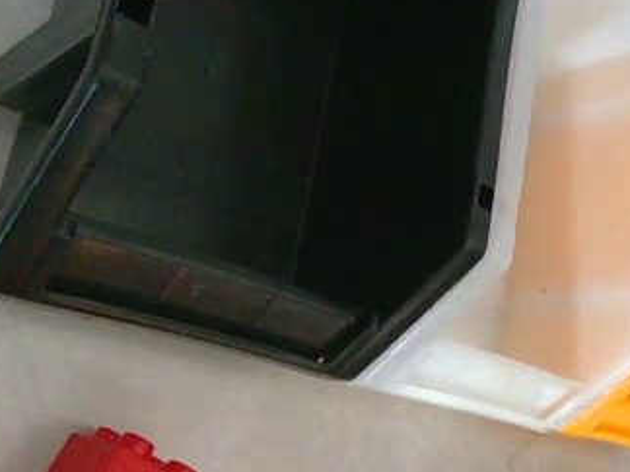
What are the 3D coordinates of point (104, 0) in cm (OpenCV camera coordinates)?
(-4.2, -4.7, 16.1)

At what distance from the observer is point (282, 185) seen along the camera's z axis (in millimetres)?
272

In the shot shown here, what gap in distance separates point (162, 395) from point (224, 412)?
24 millimetres

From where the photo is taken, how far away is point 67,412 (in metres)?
0.218

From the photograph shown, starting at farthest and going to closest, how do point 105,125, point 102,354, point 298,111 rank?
point 298,111 → point 102,354 → point 105,125

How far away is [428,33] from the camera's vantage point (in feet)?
0.860

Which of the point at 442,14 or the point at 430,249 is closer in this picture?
the point at 430,249

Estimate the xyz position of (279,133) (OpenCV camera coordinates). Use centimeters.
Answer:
(-1.2, -3.6, 27.4)

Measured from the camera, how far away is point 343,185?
0.275 meters

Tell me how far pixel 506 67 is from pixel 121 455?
0.524 ft

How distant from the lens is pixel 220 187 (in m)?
0.256

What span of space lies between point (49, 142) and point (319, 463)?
6.31 inches

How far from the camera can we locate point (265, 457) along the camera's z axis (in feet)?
0.850

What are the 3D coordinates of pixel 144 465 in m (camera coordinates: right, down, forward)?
(-0.044, 0.060, 0.198)

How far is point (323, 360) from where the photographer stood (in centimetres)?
23.7

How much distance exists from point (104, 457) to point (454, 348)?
4.64 inches

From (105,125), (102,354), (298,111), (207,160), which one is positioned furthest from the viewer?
(298,111)

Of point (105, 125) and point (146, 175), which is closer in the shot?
point (105, 125)

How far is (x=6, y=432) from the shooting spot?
208mm

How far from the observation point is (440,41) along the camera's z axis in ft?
0.843

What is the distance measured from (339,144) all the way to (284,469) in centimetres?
11.8

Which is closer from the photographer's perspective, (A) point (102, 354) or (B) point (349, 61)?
(A) point (102, 354)

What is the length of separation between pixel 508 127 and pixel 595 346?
128 millimetres
